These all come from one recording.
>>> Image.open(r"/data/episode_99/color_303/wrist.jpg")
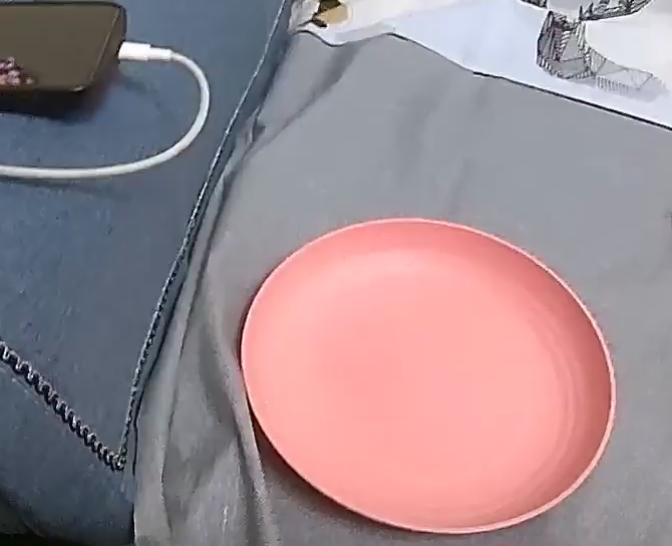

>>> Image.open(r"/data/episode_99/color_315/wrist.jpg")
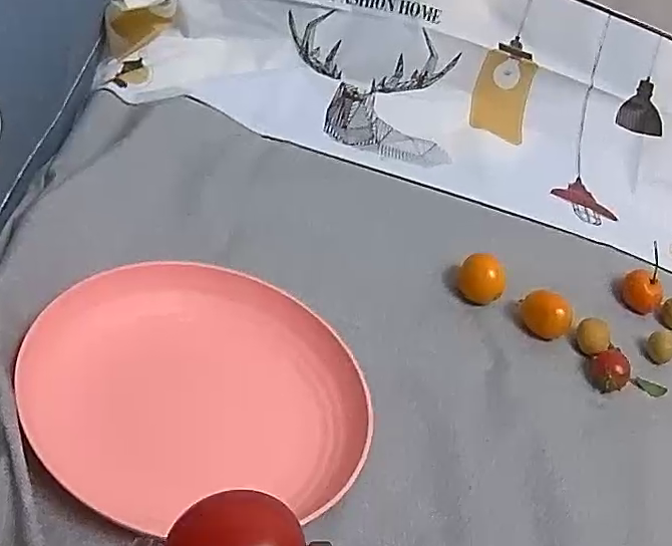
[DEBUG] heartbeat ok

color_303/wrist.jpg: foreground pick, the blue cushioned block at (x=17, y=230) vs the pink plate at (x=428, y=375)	blue cushioned block
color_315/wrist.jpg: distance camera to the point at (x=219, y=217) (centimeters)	56
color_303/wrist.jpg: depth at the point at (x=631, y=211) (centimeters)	52
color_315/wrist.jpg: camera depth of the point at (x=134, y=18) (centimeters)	70
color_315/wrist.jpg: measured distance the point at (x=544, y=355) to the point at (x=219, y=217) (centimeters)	27
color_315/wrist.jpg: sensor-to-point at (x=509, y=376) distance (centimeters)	53
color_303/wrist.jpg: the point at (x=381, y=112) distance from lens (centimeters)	56
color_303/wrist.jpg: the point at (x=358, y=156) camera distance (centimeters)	51
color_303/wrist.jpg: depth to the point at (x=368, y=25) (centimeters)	65
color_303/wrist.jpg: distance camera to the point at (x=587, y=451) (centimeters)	36
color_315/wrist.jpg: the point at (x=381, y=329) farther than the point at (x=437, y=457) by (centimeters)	7
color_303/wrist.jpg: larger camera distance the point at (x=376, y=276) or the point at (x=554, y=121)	point at (x=554, y=121)
